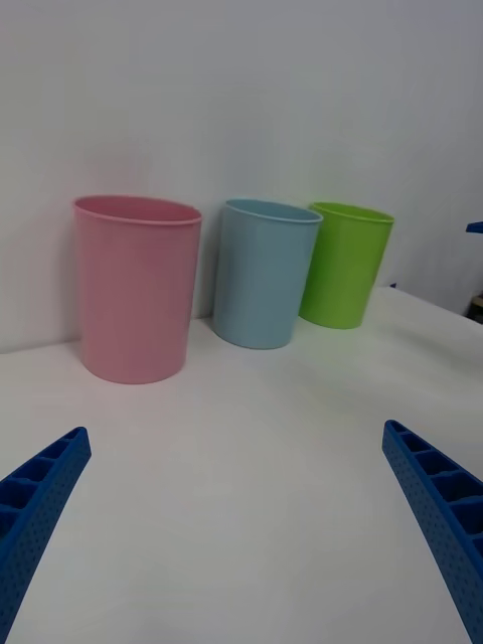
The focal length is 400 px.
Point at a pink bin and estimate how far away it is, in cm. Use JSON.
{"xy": [136, 274], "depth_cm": 44.4}
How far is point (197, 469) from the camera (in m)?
0.406
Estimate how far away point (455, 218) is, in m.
1.108
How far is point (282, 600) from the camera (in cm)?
30.3
